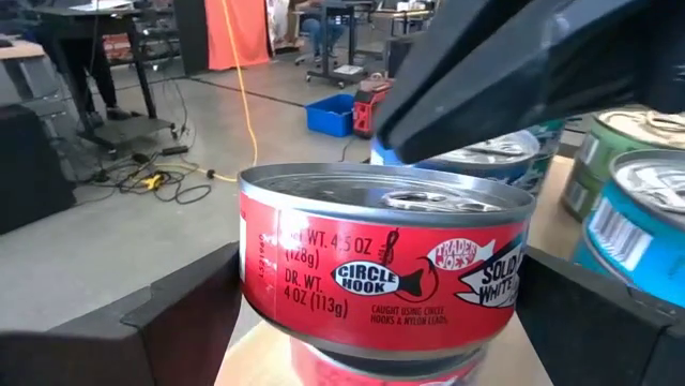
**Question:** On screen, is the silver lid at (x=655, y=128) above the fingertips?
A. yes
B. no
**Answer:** A

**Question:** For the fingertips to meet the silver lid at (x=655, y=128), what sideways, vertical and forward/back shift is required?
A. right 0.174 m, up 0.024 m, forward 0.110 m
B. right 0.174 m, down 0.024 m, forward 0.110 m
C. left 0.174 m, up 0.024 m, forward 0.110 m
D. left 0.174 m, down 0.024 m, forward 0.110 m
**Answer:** A

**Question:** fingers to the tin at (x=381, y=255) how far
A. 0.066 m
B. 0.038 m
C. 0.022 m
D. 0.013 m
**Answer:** B

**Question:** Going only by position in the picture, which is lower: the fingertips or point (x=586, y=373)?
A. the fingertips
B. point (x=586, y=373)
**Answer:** B

